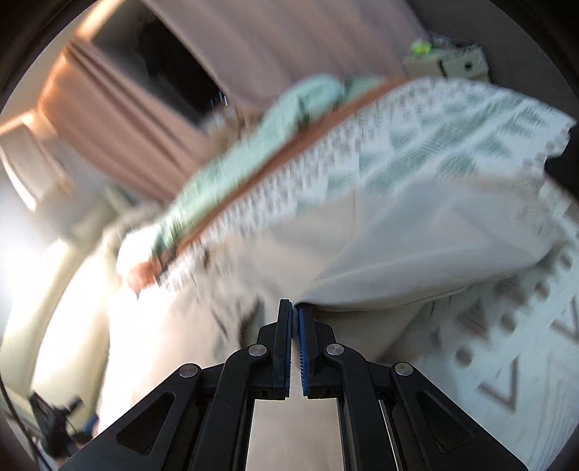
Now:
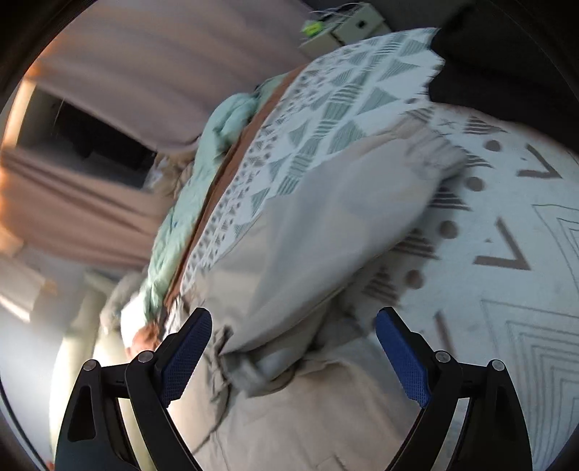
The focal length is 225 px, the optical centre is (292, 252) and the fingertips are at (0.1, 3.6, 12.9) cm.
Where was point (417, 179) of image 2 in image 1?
[532, 236]
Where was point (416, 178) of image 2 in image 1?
[531, 235]
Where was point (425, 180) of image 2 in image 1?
[541, 240]
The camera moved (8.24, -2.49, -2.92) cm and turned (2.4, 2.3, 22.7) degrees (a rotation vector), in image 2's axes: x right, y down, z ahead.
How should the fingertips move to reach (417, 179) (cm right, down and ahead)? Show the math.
Same point in image 1: (532, 236)
Lens distortion: too large to triangulate
Estimated depth ≈ 14.1 cm
Right of the camera ≈ 9.2 cm
Down from the camera ≈ -5.4 cm
Offset = (right, down, depth) - fingertips = (9.2, -5.4, 14.1) - (0.1, 3.6, 12.9) = (9.1, -9.0, 1.2) cm
Between the fingers? no
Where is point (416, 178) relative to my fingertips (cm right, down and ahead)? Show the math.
Same point in image 1: (531, 235)
Lens distortion: too large to triangulate
Estimated depth ≈ 14.2 cm
Right of the camera ≈ 9.2 cm
Down from the camera ≈ -5.5 cm
Offset = (right, down, depth) - fingertips = (9.2, -5.5, 14.2) - (0.1, 3.6, 12.9) = (9.1, -9.1, 1.3) cm
Between the fingers? no
